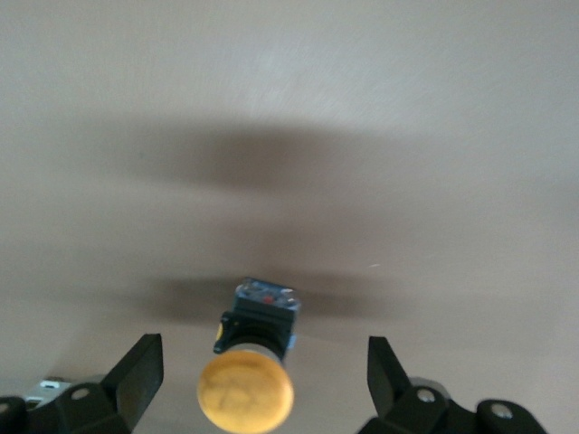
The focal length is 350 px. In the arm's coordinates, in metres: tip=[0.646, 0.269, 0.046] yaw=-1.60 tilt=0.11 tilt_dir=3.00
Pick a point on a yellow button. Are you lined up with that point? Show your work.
Yellow button: pixel (246, 391)
Going straight down, the gripper lands at: (268, 345)
Gap right in the image ≈ -0.007 m
Gap up in the image ≈ -0.002 m
Image right, in the arm's axes = (cos(yaw), sin(yaw)) = (cos(-1.60), sin(-1.60)) = (-0.029, -1.000)
Image up, in the arm's axes = (-sin(yaw), cos(yaw)) = (1.000, -0.029)
Move = gap right * image right + gap up * image up = -0.007 * (-0.029, -1.000) + (-0.002) * (1.000, -0.029) = (-0.002, 0.007) m
Target = tip + move = (0.646, 0.269) + (-0.002, 0.007) = (0.644, 0.276) m
Length of the move = sqrt((-0.002)^2 + 0.007^2) = 0.007 m
Lined up (within 0.02 m)? 0.007 < 0.02, so yes
